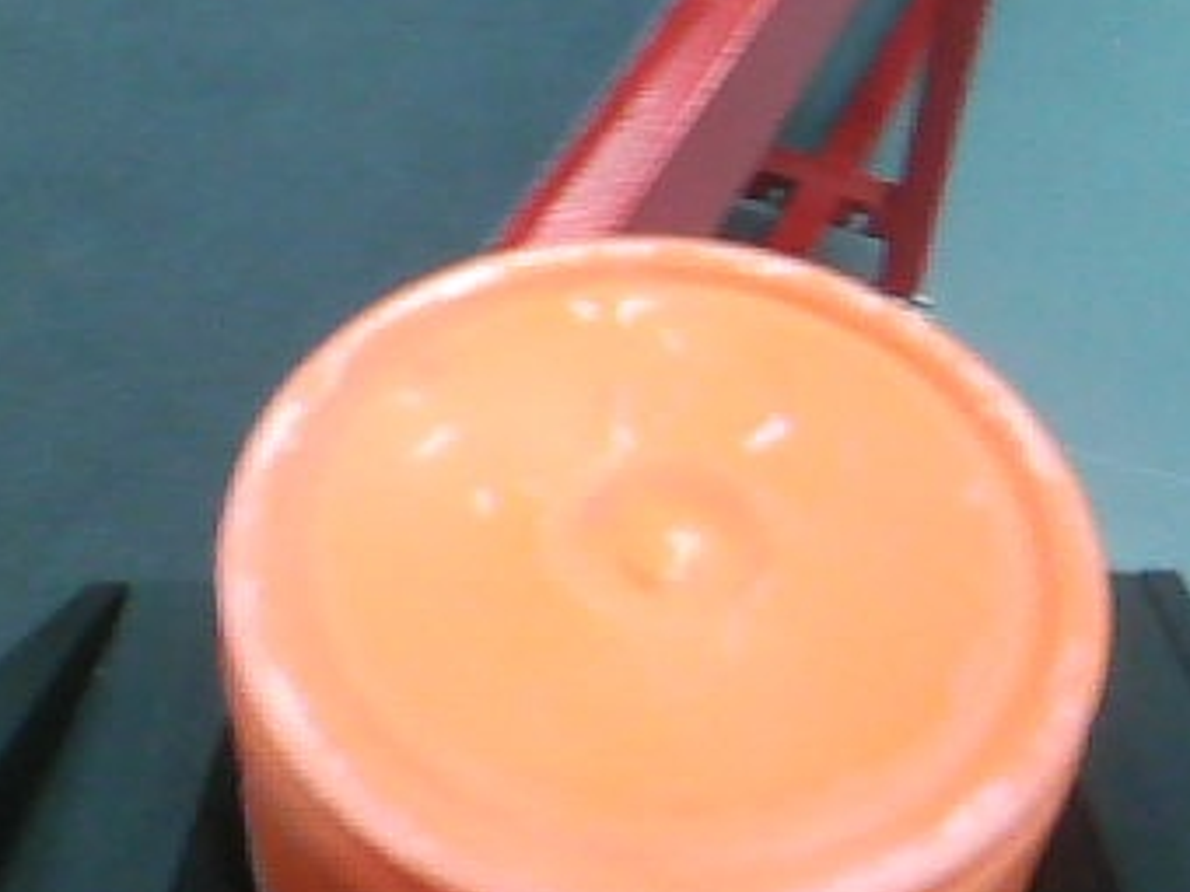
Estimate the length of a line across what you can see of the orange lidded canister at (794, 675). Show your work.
Physical size ≈ 4.6 cm
Edges: (222, 675), (1107, 675)
Size in the image = 1107 - 222 = 885 px
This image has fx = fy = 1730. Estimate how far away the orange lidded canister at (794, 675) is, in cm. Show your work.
Depth = focal length · physical size / size in the image = 1730 · 4.6 / 885 = 9.0 cm
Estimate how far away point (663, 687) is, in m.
0.089
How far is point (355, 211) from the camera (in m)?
0.592
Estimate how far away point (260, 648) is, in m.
0.089
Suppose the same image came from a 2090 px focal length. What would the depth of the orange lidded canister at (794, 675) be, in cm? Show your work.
Depth = focal length · physical size / size in the image = 2090 · 4.6 / 885 = 10.9 cm
